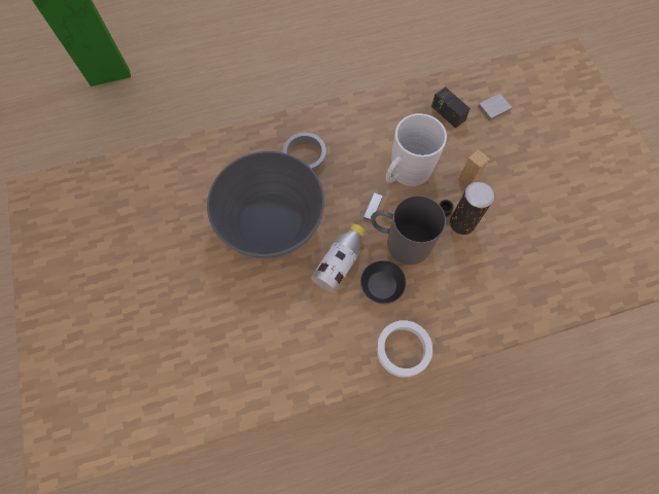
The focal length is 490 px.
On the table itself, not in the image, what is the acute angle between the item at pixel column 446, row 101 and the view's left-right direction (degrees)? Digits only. 50
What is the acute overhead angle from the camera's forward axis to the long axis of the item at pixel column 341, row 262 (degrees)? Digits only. 32
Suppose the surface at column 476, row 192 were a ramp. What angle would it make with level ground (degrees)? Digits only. 0
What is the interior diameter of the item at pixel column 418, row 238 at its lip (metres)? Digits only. 0.092
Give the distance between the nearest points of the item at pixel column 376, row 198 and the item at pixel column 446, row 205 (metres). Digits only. 0.118
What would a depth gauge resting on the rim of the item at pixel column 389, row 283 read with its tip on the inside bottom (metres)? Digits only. 0.020
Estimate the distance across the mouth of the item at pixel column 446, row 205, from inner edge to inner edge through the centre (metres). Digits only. 0.023
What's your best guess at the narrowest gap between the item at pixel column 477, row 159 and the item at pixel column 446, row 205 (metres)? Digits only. 0.062
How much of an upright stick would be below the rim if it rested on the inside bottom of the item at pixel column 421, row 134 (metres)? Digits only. 0.120
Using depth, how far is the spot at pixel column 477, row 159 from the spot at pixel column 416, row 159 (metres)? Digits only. 0.131
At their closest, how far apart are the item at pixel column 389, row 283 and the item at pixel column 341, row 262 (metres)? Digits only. 0.025
